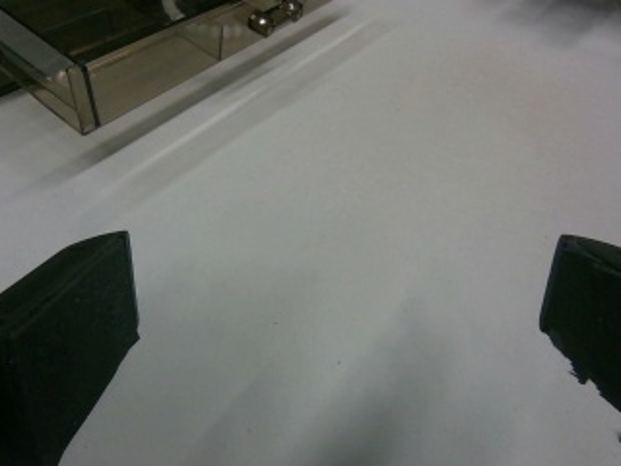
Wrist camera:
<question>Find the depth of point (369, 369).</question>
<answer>0.146 m</answer>
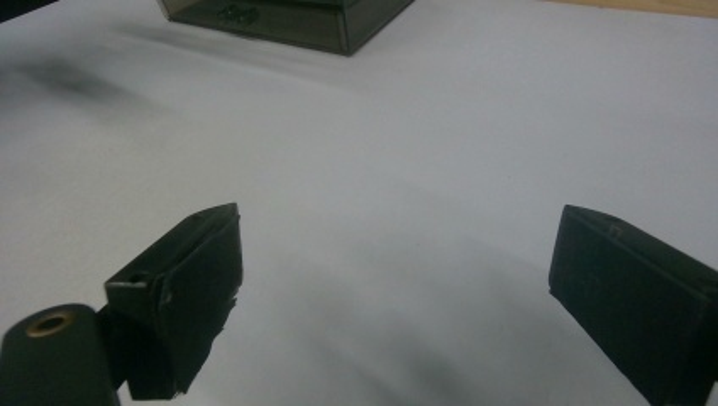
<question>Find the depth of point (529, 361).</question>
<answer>0.130 m</answer>
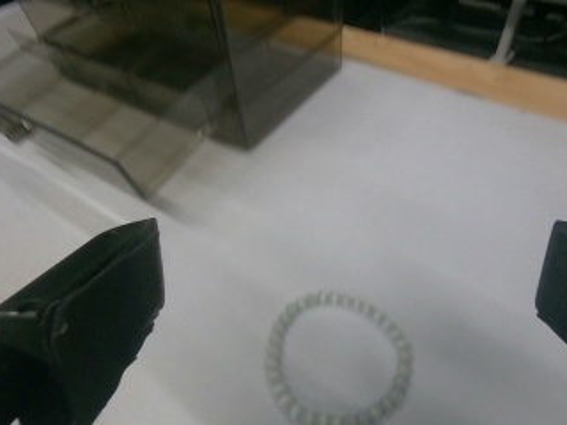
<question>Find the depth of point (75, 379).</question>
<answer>0.062 m</answer>
